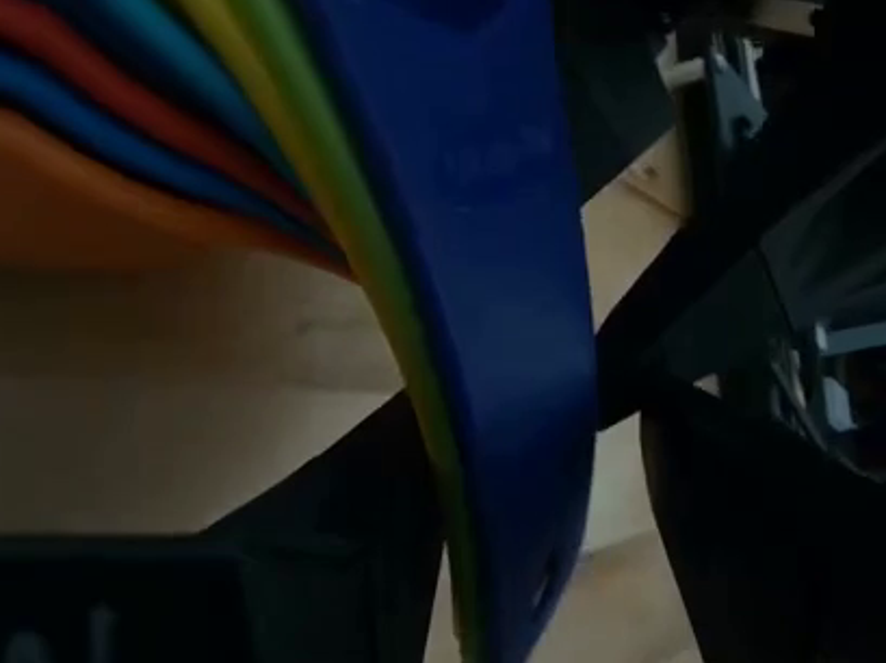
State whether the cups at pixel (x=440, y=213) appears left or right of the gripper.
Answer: Left
